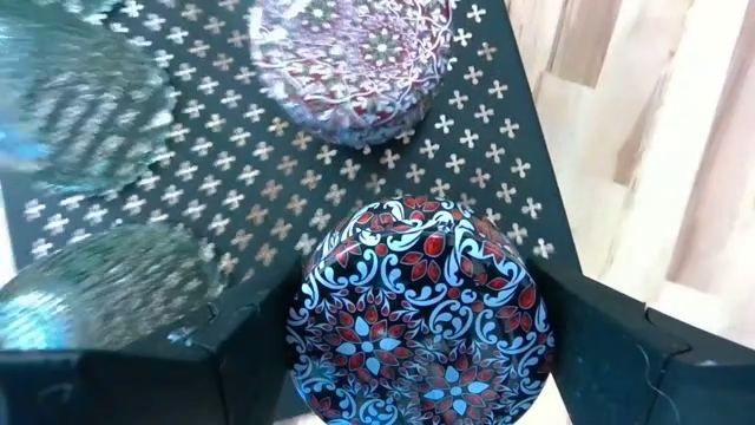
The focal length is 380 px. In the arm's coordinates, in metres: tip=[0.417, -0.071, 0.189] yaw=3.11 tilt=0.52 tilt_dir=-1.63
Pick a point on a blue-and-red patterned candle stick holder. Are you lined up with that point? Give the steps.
Blue-and-red patterned candle stick holder: at (419, 318)
Where the gripper would land: (415, 283)
Error right in the picture ≈ -0.002 m
Error up in the picture ≈ -0.007 m
Picture right, in the arm's axes = (cos(yaw), sin(yaw)) = (cos(3.11), sin(3.11)) = (-1.000, 0.032)
Picture up, in the arm's axes = (-sin(yaw), cos(yaw)) = (-0.032, -1.000)
Move = error right × picture right + error up × picture up = -0.002 × (-1.000, 0.032) + (-0.007) × (-0.032, -1.000) = (0.002, 0.007) m
Target = tip + move = (0.417, -0.071) + (0.002, 0.007) = (0.419, -0.064) m
Length of the move = √(0.002² + 0.007²) = 0.007 m
Lined up (within 0.02 m)? 0.007 < 0.02, so yes
